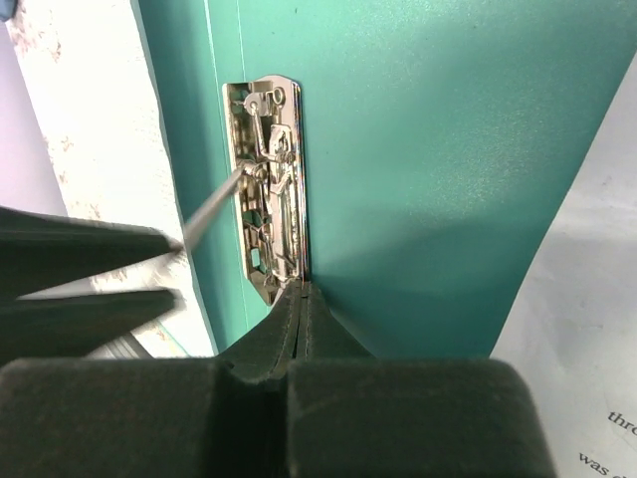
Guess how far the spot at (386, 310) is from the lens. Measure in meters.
Depth: 0.122 meters.
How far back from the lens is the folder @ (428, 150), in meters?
0.095 meters.
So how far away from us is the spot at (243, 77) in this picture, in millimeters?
Its depth is about 139 millimeters.
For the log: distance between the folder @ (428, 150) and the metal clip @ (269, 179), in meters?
Straight line: 0.063 meters.
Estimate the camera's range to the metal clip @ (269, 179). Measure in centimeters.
Somewhere near 13.9 centimeters.
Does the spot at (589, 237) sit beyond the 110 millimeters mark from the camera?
No
